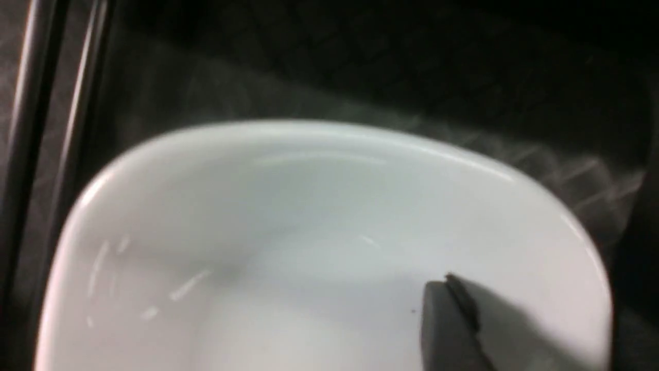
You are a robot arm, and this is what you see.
Q1. Tell me the distance from the viewpoint to the chopsticks at (30, 102). Answer in centimeters. Reply in plain English.
A1. The chopsticks at (30, 102) appear at a camera distance of 13.6 centimetres.

Q2. Estimate the distance from the camera to the bowl at (309, 231). Answer in centimeters. Reply in plain English.
A2. In camera coordinates, the bowl at (309, 231) has a depth of 12.6 centimetres.

Q3. Compute the depth of the spot at pixel (49, 168) in camera coordinates. Answer in centimeters. Reply in plain English.
A3. Along the camera's viewing axis, the spot at pixel (49, 168) is 13.7 centimetres out.

Q4. Estimate the distance from the camera to the spot at pixel (298, 271). Answer in centimeters. Reply in plain English.
A4. In this image, the depth of the spot at pixel (298, 271) is roughly 12.8 centimetres.

Q5. What's nearer the camera in this picture, the spot at pixel (589, 339) or the spot at pixel (20, 50)? Reply in plain English.
A5. The spot at pixel (589, 339) and the spot at pixel (20, 50) differ in depth, and the closer of them is the spot at pixel (589, 339).

Q6. For this image, is the camera closer to the spot at pixel (563, 306) or not, when compared with the spot at pixel (315, 107)?
A6. yes

Q7. need distance the spot at pixel (298, 271) to the bowl at (309, 231)
Answer in centimeters. Reply in plain English.
A7. The distance from the spot at pixel (298, 271) to the bowl at (309, 231) is 1.2 centimetres.

